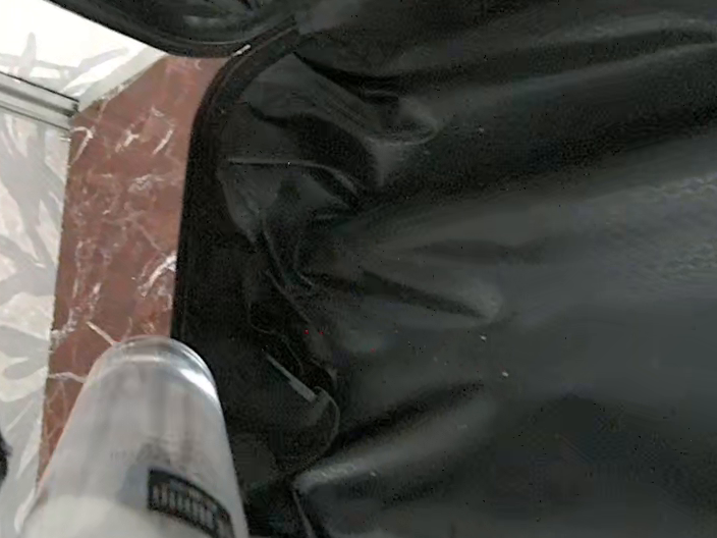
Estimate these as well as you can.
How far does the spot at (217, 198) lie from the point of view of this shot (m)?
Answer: 0.395
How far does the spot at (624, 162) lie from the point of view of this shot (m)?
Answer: 0.334
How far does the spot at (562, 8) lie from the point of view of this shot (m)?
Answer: 0.352
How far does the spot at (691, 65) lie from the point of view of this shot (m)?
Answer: 0.346
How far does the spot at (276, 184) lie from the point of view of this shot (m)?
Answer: 0.404
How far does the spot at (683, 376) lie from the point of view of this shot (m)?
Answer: 0.324
